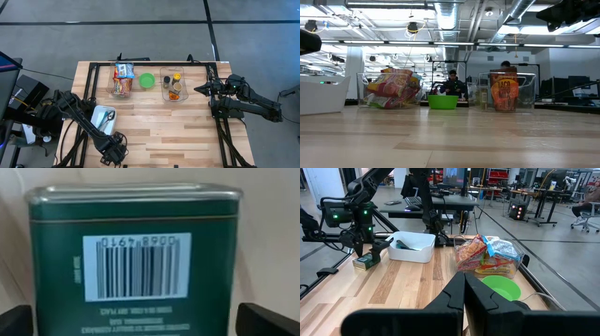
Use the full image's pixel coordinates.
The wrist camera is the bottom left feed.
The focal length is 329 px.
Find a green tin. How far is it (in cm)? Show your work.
Position in the image: (133, 307)
Edge pixels: (35, 311), (229, 311)
Apparent span = 229 - 35 = 194 px
Actual span ~ 5.6 cm
Distance from the camera = focal length * actual span / apparent span = 329 * 5.6 / 194 = 9.5 cm
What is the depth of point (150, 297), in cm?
9.1
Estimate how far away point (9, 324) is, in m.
0.09
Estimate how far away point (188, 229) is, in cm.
8.6
